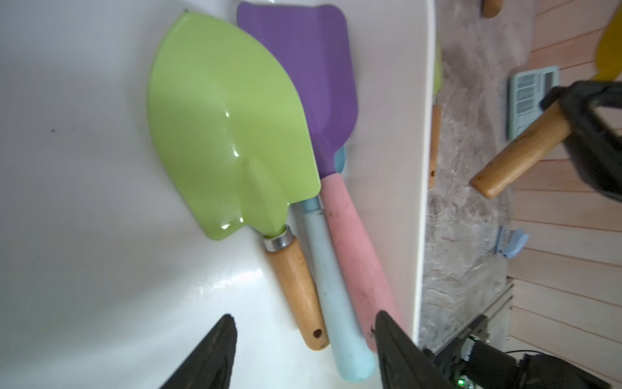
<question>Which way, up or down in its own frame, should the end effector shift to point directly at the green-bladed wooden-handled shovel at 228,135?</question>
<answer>up</answer>
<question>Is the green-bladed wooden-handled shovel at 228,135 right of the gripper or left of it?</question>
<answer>left</answer>
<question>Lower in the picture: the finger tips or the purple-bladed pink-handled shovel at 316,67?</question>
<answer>the finger tips</answer>
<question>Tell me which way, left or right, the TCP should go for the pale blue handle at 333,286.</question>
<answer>right</answer>
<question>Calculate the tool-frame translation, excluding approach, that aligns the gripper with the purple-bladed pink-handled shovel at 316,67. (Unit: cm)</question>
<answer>right: 0.7 cm, up: 9.5 cm</answer>
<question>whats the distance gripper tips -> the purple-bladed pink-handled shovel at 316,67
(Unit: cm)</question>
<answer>13.5 cm</answer>
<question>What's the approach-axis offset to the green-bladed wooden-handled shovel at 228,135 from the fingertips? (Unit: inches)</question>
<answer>1.8 in</answer>
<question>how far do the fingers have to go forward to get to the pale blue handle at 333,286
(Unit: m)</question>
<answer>0.037 m</answer>
